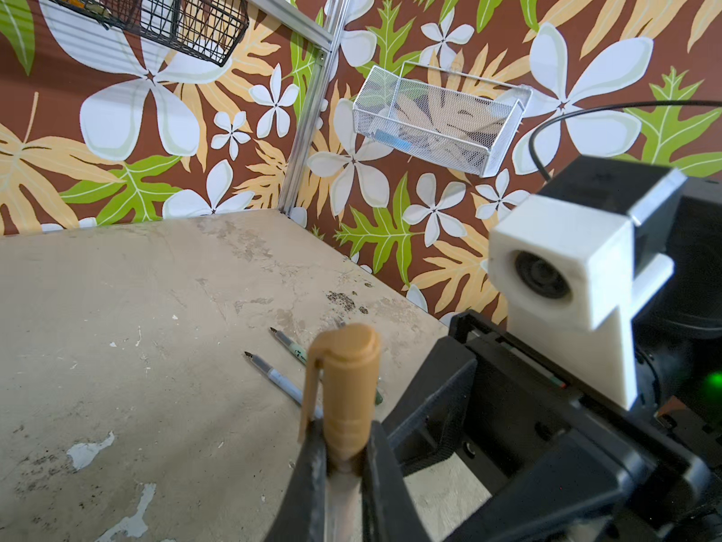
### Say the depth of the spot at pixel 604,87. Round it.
0.50 m.

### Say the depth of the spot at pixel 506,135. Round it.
0.51 m.

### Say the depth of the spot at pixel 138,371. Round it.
0.30 m.

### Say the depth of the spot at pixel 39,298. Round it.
0.32 m.

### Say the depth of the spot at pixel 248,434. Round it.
0.30 m.

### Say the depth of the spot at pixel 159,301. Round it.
0.38 m.

